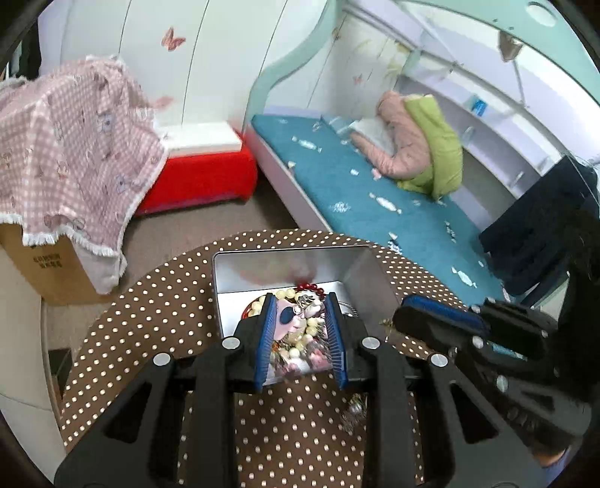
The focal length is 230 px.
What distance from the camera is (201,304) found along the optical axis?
0.636 feet

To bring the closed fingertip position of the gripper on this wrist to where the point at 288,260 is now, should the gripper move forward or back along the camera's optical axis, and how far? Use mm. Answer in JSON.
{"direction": "forward", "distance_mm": 59}

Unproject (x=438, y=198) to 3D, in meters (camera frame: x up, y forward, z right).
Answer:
(0.261, 1.207, 0.842)

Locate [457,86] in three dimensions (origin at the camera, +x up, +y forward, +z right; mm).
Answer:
(1116, 1081, 1137)

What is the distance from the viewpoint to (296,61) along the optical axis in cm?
104.2

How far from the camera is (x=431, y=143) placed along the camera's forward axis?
3.315ft

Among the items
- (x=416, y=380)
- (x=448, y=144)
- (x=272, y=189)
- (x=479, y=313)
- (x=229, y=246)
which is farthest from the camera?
(x=272, y=189)

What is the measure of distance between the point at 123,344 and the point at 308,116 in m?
1.610

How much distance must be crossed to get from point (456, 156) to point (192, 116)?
4.999 feet

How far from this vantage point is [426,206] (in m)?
1.147

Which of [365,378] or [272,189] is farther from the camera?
[272,189]

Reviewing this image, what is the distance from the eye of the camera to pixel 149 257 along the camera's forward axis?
0.911 metres

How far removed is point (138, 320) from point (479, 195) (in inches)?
69.83

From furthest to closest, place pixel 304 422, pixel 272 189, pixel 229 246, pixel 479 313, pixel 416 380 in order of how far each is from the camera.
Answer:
pixel 272 189 > pixel 229 246 > pixel 304 422 > pixel 479 313 > pixel 416 380

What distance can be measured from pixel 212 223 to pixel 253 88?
0.808 meters

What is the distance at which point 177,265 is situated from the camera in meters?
0.209

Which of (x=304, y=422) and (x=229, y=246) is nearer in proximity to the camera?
(x=304, y=422)

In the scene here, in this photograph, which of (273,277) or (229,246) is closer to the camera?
(273,277)

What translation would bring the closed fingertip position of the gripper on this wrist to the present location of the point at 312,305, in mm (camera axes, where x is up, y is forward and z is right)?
(-27, 86, 12)

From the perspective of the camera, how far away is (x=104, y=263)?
20.97 inches

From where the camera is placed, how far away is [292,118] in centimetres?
132.4

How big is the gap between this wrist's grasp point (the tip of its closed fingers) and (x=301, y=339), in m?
0.076

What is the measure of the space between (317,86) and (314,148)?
1.761 feet

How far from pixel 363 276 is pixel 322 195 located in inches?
26.94

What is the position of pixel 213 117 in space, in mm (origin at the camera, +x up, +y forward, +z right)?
(716, 1129, -498)

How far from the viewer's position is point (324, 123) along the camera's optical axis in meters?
1.442

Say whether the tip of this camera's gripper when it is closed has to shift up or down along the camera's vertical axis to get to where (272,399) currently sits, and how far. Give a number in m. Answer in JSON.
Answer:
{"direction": "down", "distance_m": 0.096}
